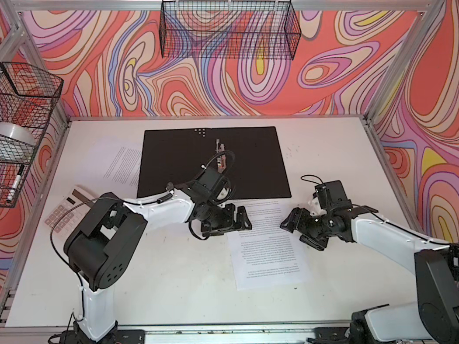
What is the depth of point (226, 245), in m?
0.924
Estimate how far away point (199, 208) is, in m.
0.704
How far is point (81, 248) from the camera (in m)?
0.513
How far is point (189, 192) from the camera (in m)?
0.700
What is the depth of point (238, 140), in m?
1.162
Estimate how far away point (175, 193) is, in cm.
66.8
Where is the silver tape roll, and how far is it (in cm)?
(8, 139), 70.4 cm
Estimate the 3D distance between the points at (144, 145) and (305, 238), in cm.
62.3
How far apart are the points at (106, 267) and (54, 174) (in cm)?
69.2
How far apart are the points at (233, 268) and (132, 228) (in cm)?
46.2
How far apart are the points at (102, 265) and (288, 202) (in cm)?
67.0
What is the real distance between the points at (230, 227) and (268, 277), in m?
0.185
